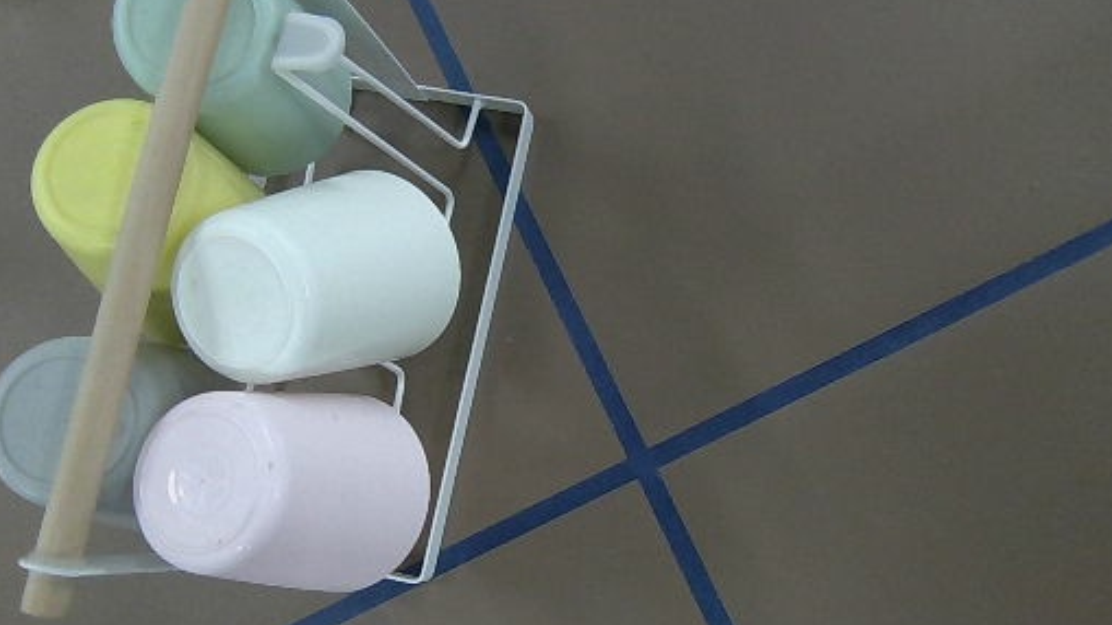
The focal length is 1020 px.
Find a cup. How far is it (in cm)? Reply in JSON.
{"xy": [282, 490], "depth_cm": 31.1}
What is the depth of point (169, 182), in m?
0.328
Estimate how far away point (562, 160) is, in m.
0.482
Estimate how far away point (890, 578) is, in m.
0.429
